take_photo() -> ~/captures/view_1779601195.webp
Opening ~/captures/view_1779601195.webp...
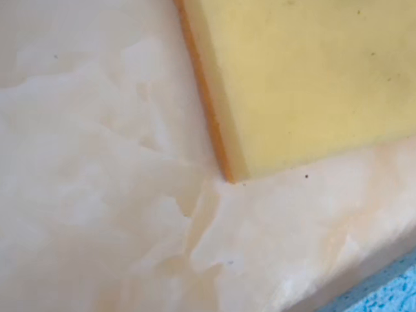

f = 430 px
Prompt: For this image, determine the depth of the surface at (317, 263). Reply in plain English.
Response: About 145 mm.

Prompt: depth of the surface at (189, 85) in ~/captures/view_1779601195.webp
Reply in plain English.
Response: Looks like 146 mm.

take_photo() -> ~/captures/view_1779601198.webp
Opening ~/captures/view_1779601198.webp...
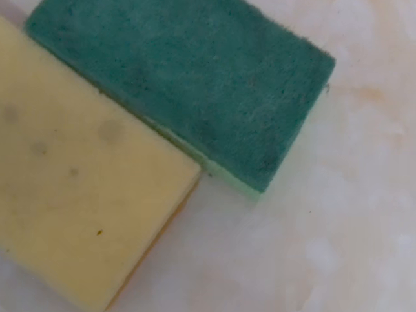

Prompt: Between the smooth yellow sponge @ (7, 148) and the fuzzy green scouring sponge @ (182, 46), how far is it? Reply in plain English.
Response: 79 mm or so.

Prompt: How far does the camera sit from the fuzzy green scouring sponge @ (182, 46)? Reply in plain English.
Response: About 203 mm from the camera.

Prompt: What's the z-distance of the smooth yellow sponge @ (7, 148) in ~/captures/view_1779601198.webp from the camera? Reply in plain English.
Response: The smooth yellow sponge @ (7, 148) in ~/captures/view_1779601198.webp sits about 185 mm away.

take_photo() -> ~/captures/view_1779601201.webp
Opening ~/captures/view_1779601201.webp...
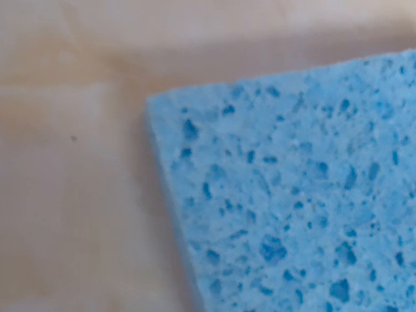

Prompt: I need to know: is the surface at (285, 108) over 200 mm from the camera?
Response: No.

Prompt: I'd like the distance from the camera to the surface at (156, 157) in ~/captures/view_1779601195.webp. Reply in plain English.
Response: 139 mm.

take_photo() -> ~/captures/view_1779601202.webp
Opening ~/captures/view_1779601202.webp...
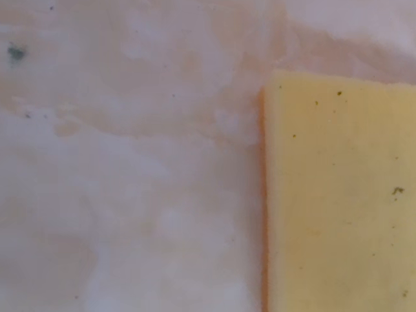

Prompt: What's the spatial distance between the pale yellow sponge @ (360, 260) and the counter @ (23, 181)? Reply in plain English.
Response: Close to 108 mm.

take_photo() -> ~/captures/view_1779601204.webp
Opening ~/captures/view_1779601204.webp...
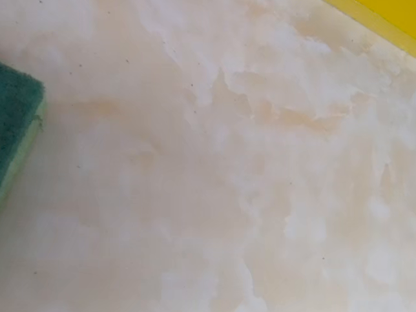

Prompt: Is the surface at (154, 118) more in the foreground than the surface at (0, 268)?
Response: No.

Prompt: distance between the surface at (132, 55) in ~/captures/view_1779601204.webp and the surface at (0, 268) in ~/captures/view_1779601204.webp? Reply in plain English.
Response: Close to 100 mm.

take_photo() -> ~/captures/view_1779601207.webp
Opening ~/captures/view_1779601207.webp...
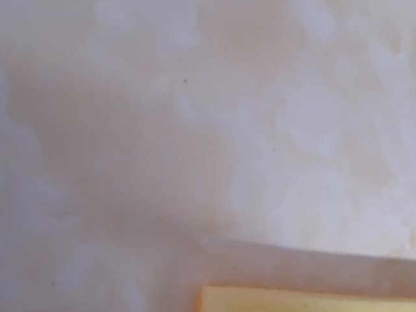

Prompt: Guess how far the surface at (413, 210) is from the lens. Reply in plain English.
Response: 149 mm or so.

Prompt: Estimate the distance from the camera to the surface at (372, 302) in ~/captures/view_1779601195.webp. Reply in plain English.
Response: It's roughly 130 mm from the lens.

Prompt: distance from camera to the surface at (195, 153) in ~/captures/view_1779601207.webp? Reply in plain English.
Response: 130 mm or so.

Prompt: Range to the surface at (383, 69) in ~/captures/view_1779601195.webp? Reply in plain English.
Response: It's roughly 142 mm from the lens.

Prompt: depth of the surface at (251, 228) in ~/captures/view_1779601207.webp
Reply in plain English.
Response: It's 132 mm away.

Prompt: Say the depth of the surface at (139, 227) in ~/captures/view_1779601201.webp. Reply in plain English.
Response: The camera is 88 mm from the surface at (139, 227) in ~/captures/view_1779601201.webp.

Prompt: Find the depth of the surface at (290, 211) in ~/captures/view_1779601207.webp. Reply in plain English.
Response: Around 136 mm.

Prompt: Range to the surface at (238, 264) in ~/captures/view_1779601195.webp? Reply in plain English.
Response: Maybe 138 mm.

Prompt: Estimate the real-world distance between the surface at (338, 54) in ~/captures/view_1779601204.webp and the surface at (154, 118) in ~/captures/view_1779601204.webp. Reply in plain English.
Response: I'd say 117 mm.

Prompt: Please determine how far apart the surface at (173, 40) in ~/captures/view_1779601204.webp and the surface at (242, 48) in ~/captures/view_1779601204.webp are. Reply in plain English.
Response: My estimate is 35 mm.

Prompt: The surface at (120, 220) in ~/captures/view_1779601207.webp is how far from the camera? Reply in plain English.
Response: Roughly 122 mm.

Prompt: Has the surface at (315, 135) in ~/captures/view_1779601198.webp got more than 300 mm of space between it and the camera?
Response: No.

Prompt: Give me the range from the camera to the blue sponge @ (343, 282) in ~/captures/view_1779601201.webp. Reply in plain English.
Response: Looks like 83 mm.

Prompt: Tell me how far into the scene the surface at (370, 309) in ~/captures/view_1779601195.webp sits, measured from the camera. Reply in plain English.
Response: I'd estimate 129 mm.

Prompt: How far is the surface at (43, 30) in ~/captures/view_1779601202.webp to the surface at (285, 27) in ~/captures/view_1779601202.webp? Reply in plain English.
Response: 81 mm or so.

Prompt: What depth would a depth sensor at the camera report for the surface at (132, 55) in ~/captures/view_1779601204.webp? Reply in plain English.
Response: The depth is 213 mm.

